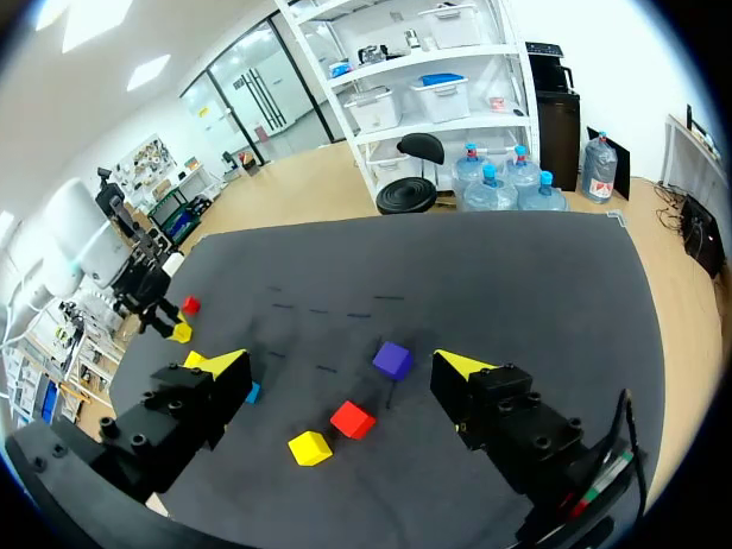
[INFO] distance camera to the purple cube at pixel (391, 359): 254mm
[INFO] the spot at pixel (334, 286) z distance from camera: 395mm
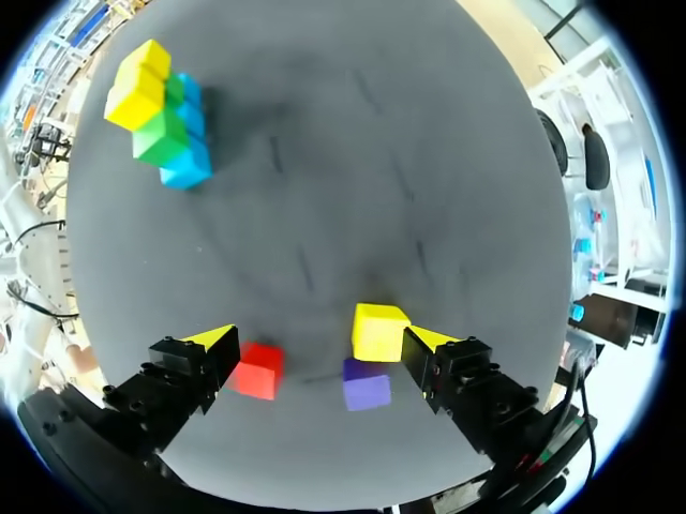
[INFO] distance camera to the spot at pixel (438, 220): 153mm
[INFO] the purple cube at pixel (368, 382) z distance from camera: 131mm
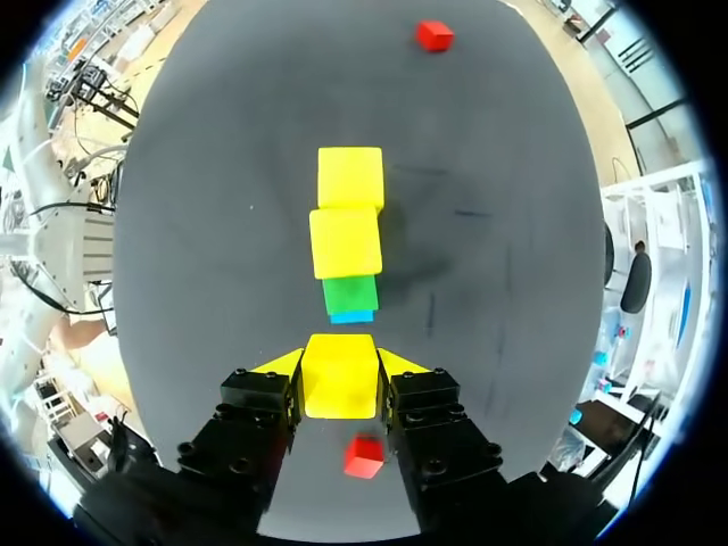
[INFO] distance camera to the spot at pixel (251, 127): 195mm
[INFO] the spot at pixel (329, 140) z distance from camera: 194mm
